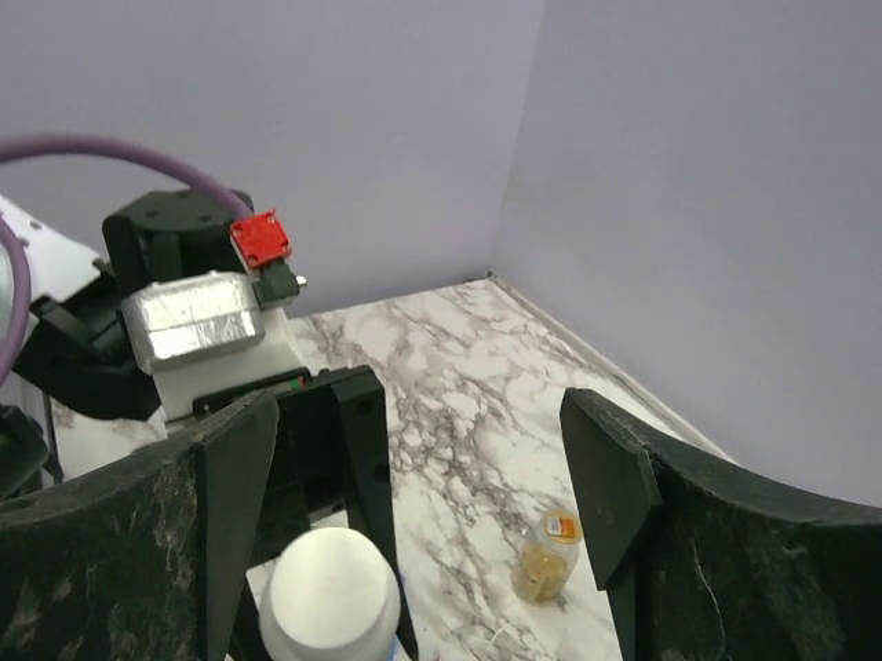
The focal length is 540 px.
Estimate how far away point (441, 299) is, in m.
0.943
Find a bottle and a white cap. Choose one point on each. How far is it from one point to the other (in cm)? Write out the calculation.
Bottle: pixel (549, 551), depth ≈ 47.6 cm
White cap: pixel (328, 605), depth ≈ 17.3 cm
Gap in the image plane ≈ 16.7 cm
Depth gap = 47.6 - 17.3 = 30.3 cm
Straight-line distance = √(gap in the image plane² + depth gap²) = √(16.7² + 30.3²) = 34.6 cm
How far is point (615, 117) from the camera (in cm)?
77.4
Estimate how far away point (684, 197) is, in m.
0.715
